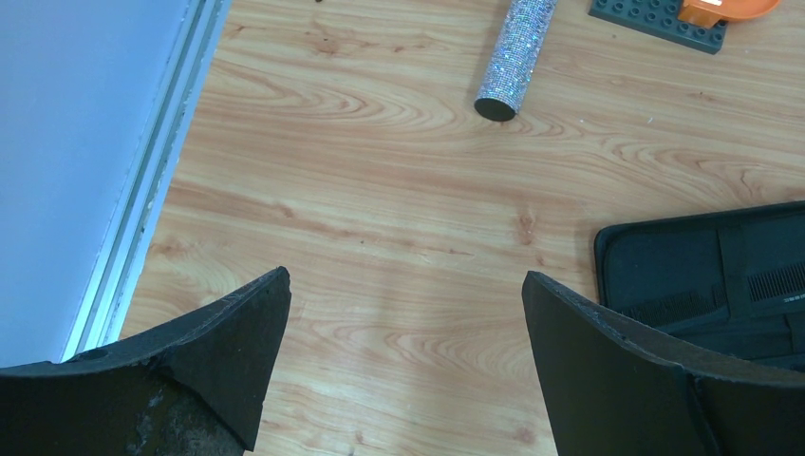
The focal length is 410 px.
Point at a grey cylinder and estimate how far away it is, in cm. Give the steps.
Location: (504, 85)
Edges: (494, 49), (535, 64)
Size in the image = sqrt((535 - 494)^2 + (64 - 49)^2) = 44 px
True size: about 3.9 cm
Distance = focal length * true size / size in the image = 410 * 3.9 / 44 = 36.3 cm
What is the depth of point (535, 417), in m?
0.33
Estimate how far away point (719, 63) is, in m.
0.39
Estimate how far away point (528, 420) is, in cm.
32.5
